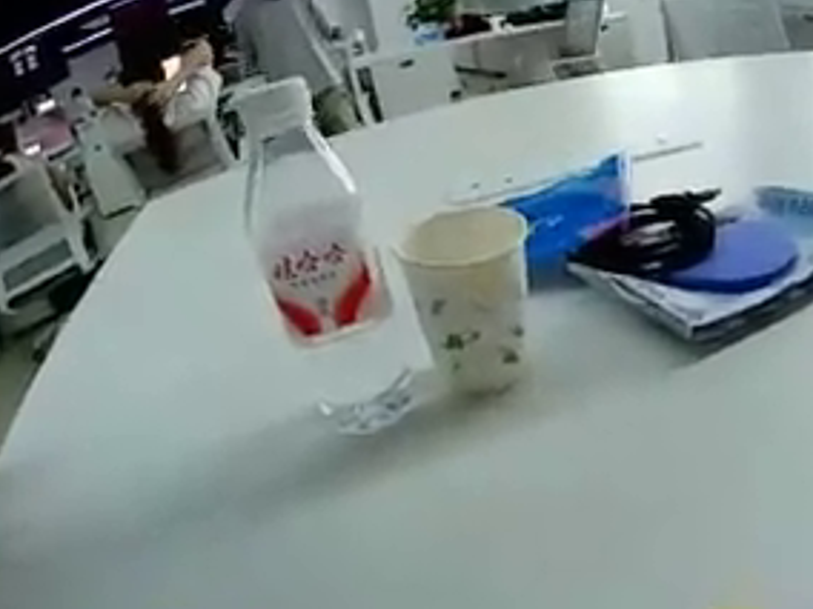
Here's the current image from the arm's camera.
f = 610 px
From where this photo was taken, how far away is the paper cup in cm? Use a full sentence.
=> Seen from the camera, the paper cup lies at a depth of 27.9 cm.
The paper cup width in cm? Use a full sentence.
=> The real width of the paper cup is roughly 5.2 cm.
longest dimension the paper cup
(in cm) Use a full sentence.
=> Based on the photo, the length of the paper cup is estimated at 9.8 cm.
